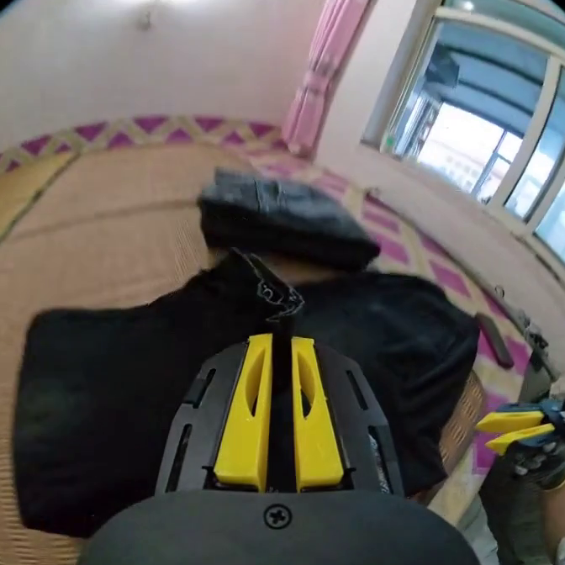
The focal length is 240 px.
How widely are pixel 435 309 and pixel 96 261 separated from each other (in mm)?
847

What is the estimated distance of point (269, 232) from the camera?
53.2 cm

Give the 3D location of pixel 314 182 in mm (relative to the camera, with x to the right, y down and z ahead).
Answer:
(184, -590, 1359)

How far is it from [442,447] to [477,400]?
0.609 ft

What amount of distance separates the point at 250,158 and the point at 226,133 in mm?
647

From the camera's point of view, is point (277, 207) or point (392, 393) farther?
point (277, 207)

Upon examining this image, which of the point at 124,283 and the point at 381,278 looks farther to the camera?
the point at 381,278

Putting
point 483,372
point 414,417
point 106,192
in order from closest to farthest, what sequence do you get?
1. point 414,417
2. point 483,372
3. point 106,192

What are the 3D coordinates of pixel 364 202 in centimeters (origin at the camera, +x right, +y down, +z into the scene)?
(47.1, -48.4, 133.8)

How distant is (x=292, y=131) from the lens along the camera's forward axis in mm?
1783

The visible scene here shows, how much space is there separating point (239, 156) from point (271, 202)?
112.7cm

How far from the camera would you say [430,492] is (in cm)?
21.7

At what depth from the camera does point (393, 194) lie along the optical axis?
4.550 feet

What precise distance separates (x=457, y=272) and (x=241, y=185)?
104.9 centimetres

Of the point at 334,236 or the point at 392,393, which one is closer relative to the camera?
the point at 392,393

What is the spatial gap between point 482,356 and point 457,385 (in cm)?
26.3

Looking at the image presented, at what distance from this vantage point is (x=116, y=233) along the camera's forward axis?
532 mm

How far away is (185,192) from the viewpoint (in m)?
0.804

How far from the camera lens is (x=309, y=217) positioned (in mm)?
586

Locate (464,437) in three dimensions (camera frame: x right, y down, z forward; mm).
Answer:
(342, 264, 295)

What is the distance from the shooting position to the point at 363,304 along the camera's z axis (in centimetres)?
51.3

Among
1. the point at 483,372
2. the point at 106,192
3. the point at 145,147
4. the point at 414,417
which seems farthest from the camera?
the point at 145,147

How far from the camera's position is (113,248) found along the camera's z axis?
0.482 m
